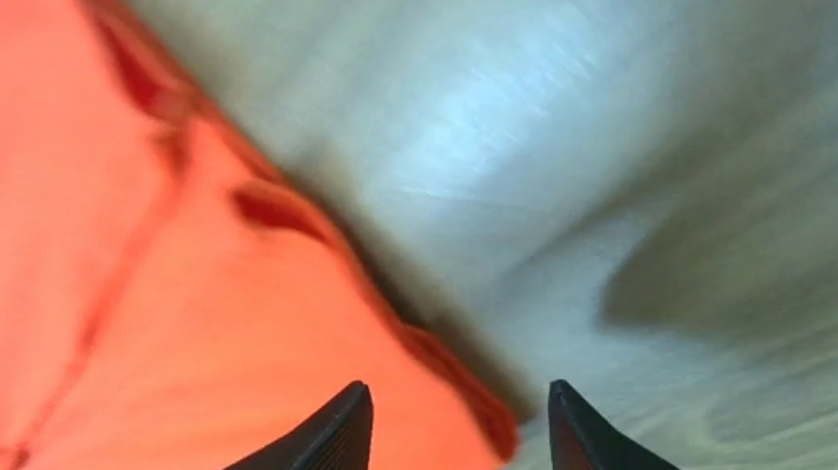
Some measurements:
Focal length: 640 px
### What's the z-distance of the cloth at (162, 307) from the camera?
233mm

### Can you see if the cloth at (162, 307) is left of the fingertips?
yes

